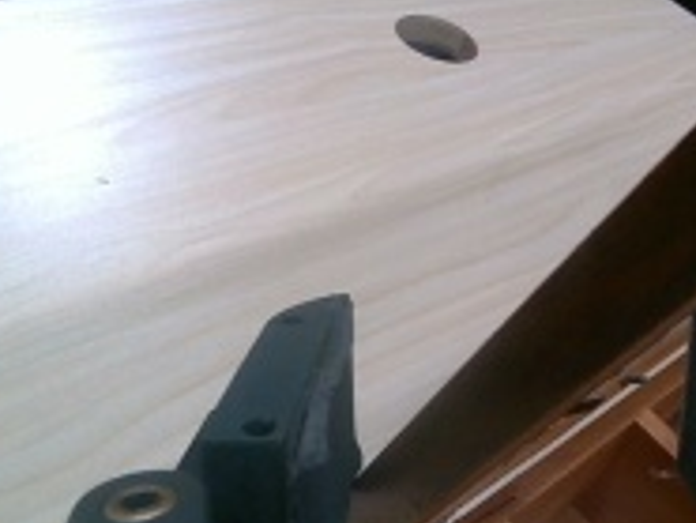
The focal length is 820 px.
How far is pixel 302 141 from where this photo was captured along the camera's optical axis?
374mm

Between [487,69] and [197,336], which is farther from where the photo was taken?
[487,69]

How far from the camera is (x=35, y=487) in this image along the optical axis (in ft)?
0.762

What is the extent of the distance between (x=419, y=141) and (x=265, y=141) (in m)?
0.076

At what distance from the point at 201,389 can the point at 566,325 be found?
0.690 ft

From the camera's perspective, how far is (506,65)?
18.56 inches

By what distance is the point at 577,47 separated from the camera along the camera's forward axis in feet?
1.675

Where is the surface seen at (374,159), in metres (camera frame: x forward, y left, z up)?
(0.377, -0.013, 0.046)

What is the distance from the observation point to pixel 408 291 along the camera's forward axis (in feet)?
1.049

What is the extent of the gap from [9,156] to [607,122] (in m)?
0.304

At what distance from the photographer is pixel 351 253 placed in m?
0.328

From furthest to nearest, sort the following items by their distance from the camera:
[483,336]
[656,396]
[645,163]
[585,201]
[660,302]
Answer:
1. [645,163]
2. [585,201]
3. [483,336]
4. [656,396]
5. [660,302]

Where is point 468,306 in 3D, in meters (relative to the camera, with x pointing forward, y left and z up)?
(0.320, -0.048, -0.018)

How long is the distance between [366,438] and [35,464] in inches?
3.85

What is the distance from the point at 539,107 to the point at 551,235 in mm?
109

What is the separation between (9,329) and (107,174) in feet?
0.274

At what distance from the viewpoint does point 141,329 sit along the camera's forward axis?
28.0 centimetres

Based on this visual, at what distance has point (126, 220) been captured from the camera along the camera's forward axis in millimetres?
315

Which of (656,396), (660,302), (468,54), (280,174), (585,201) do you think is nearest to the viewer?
(660,302)

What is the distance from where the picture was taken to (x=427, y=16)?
49.1 centimetres

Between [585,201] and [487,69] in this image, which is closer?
[585,201]

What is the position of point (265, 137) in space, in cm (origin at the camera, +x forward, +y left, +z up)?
(37.1, 3.5, 5.4)

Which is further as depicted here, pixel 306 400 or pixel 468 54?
pixel 468 54
